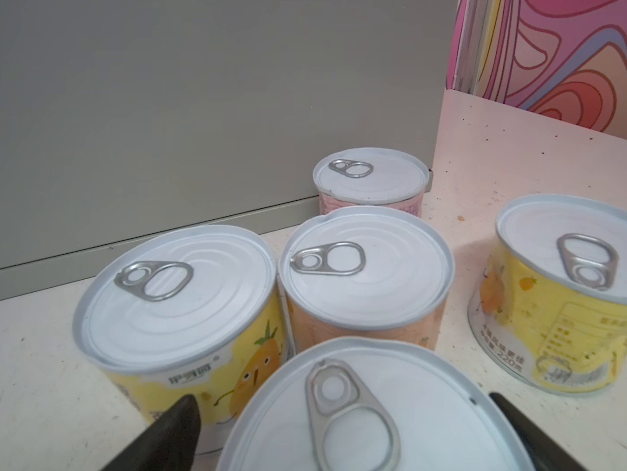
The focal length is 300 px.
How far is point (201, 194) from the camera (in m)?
0.217
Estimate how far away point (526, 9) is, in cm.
52.7
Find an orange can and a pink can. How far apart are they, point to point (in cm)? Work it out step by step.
Orange can: at (365, 266), depth ≈ 12.9 cm
Pink can: at (369, 176), depth ≈ 19.3 cm
Difference in the image plane ≈ 5.0 cm
Depth difference = 19.3 − 12.9 = 6.4 cm
Total distance = √(difference in the image plane² + depth difference²) = √(5.0² + 6.4²) = 8.1 cm
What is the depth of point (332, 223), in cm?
15.2
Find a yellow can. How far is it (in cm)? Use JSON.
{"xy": [176, 295], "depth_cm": 11.9}
